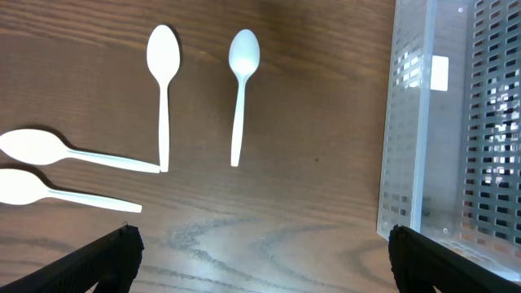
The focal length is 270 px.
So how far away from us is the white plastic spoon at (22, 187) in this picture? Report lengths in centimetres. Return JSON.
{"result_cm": 29.0}
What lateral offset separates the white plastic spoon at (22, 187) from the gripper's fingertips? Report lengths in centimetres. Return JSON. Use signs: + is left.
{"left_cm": 26.6}
